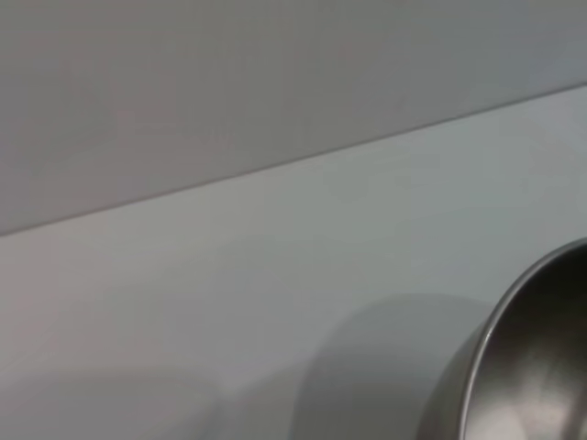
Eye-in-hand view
### What distance separates the surface at <222, 231> from the camera?
14.2 in

### how far away is the surface at <222, 231> from the surface at <116, 38>
5.5 in

### What's the distance between the surface at <438, 283> and the surface at <226, 413>?
6.5 in

### Estimate the camera's range to the surface at <116, 38>.
10.3 in

### What's the range from the camera to the surface at <337, 273>?
14.1 in

### Which one is deeper in the image, the surface at <226, 413> or the surface at <382, 271>?
The surface at <382, 271>

### What's the camera depth reading for the surface at <438, 283>?
14.5 in

